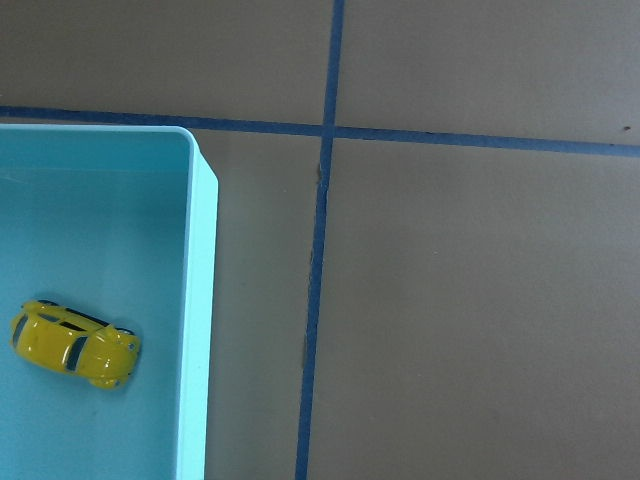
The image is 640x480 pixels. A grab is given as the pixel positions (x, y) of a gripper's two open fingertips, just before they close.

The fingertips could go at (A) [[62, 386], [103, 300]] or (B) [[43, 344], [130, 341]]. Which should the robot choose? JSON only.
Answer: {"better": "A", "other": "too_narrow"}

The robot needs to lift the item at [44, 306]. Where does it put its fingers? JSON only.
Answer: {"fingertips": [[59, 375], [92, 306]]}

